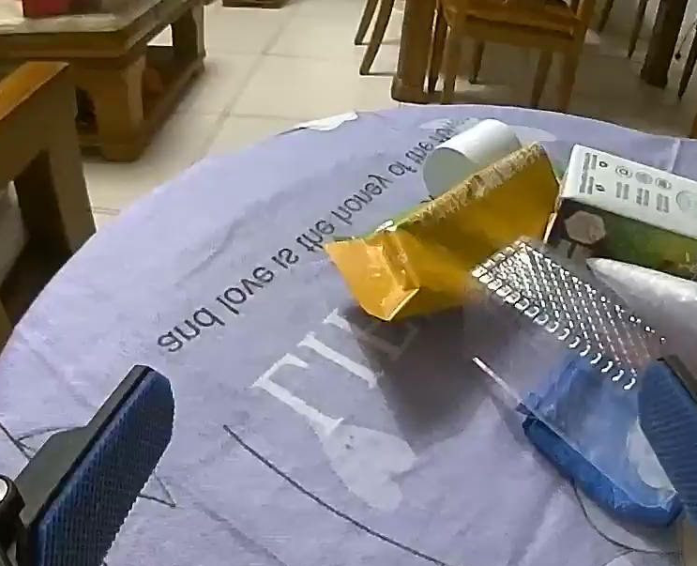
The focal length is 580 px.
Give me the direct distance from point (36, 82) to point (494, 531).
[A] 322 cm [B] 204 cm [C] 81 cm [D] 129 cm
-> [C]
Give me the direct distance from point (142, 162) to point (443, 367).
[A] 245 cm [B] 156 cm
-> [B]
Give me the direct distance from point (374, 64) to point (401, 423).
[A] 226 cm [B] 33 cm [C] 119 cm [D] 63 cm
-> [A]
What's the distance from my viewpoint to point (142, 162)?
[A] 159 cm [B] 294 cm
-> [A]
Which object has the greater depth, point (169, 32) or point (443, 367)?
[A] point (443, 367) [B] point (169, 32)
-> [B]
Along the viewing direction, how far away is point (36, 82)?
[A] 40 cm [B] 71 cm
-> [B]
